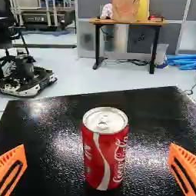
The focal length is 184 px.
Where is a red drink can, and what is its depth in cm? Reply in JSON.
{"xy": [106, 153], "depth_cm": 21.1}
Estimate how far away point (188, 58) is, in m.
2.96
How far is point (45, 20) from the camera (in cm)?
519.1
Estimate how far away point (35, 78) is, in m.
2.22
